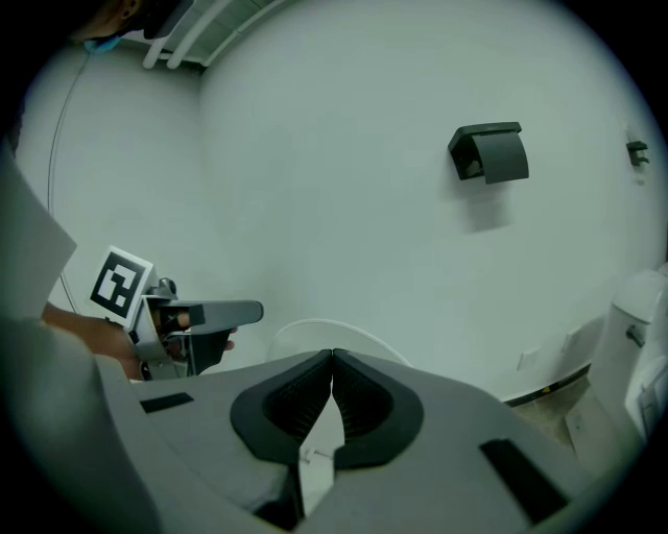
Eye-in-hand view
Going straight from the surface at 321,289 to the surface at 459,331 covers 48 cm.
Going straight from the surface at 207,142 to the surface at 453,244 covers 125 cm.
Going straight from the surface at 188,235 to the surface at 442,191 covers 103 cm.
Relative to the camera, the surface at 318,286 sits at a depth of 55 cm.
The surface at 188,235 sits 61 cm from the camera.
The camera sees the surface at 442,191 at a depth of 33 cm.
